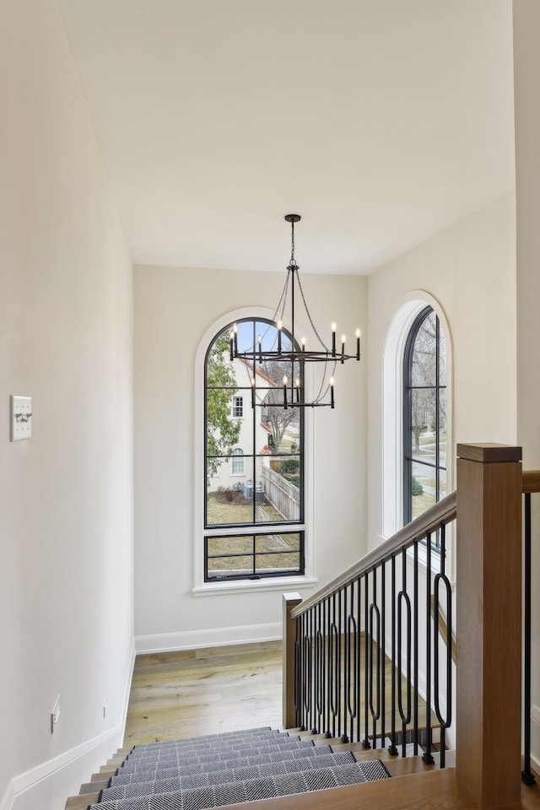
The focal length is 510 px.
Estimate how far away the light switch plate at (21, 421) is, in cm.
122.9
